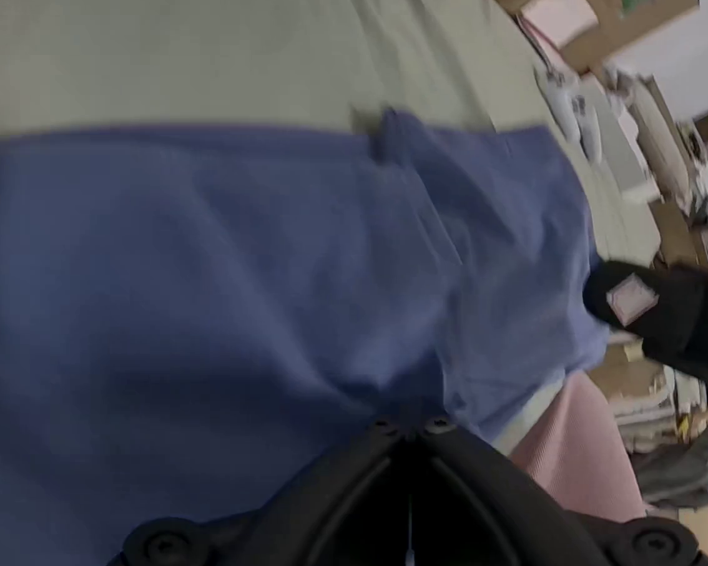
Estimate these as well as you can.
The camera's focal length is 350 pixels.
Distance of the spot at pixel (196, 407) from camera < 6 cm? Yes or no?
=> No
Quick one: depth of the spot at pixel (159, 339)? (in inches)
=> 4.0 in
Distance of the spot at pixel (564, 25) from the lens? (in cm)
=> 58.3 cm
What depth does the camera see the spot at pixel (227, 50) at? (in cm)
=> 15.2 cm
